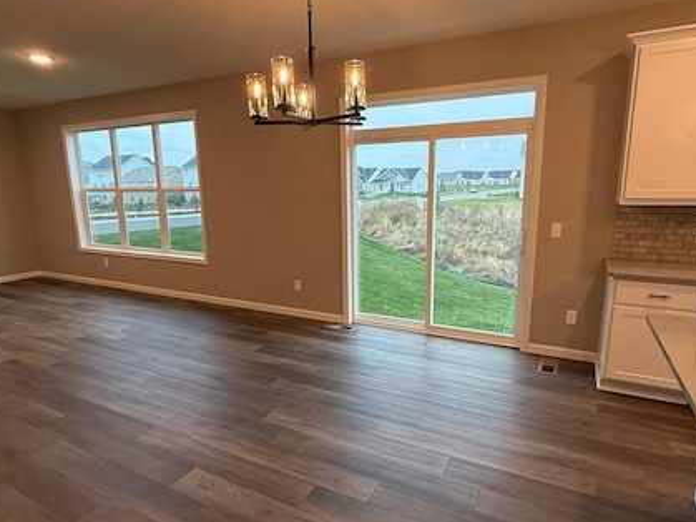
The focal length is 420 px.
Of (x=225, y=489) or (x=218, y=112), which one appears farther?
(x=218, y=112)

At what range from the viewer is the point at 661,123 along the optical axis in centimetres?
270

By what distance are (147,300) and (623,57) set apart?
5.65 m

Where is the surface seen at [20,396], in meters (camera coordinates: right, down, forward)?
(-2.29, 0.96, 2.99)

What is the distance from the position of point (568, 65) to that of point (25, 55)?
476 cm

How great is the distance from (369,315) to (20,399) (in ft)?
9.74

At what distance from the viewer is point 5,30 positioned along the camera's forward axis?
3.39 meters

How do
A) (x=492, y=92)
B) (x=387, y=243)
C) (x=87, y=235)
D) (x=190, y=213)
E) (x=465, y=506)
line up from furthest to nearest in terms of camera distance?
(x=87, y=235), (x=190, y=213), (x=387, y=243), (x=492, y=92), (x=465, y=506)

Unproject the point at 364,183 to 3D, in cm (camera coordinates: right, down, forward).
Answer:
(18, -78, 426)

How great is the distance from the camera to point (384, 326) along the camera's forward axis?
434cm

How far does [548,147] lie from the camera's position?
332 centimetres

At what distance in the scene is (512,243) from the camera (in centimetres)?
367

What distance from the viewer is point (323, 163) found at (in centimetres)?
433

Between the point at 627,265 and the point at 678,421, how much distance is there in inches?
42.2

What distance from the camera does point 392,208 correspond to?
4.19m

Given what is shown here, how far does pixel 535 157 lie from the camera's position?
3.38 meters

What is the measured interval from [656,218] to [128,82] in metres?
5.54

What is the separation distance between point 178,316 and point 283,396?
7.92 ft

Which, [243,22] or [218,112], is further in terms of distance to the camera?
[218,112]

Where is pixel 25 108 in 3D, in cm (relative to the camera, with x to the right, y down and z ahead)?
(-488, -230, 657)

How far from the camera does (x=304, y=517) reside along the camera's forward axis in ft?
6.09

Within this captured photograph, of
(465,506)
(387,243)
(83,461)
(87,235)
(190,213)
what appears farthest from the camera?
(87,235)

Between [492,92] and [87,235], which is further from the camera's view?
[87,235]
